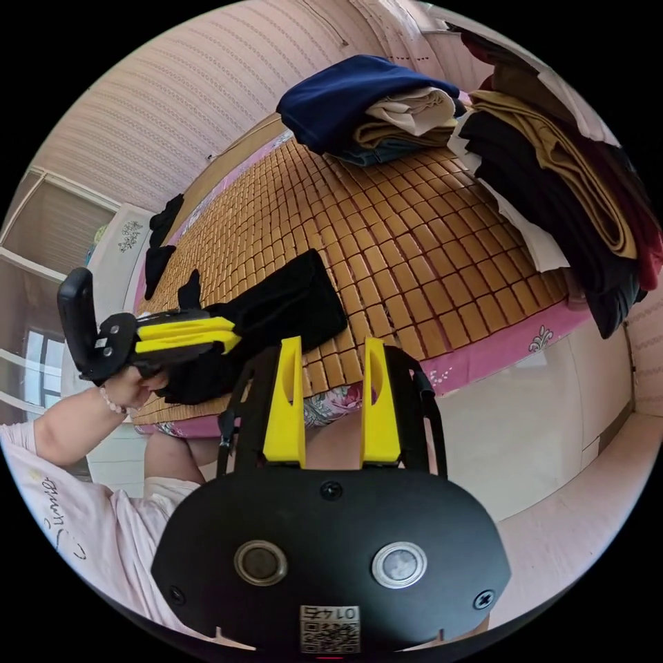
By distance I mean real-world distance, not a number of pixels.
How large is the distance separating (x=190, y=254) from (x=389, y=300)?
0.73 m

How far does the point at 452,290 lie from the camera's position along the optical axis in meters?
0.18

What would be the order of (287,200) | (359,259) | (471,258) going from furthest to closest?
(287,200), (359,259), (471,258)

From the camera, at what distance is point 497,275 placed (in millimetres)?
161

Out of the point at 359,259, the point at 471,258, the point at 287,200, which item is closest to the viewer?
the point at 471,258

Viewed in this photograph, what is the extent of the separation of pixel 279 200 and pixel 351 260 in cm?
27.7

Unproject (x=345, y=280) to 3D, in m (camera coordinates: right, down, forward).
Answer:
(0.019, -0.076, 0.246)

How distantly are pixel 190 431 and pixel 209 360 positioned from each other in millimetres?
255

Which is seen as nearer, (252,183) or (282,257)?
(282,257)

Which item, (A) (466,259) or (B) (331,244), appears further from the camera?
(B) (331,244)

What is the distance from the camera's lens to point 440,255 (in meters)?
0.20

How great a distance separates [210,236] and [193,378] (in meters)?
0.44

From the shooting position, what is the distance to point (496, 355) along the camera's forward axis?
16.8 centimetres

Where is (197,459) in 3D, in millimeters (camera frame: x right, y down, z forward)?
(-502, 455, 539)

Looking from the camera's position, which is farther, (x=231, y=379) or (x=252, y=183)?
(x=252, y=183)

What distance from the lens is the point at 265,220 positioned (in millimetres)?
366

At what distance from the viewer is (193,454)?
52.3 cm

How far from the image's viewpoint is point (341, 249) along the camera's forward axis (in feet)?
0.85

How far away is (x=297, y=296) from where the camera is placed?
0.25m

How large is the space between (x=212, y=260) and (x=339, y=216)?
390 millimetres

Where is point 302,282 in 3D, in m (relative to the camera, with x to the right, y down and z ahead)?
(-0.039, -0.077, 0.256)

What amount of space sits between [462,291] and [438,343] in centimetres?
6.5

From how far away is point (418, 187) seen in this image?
220mm
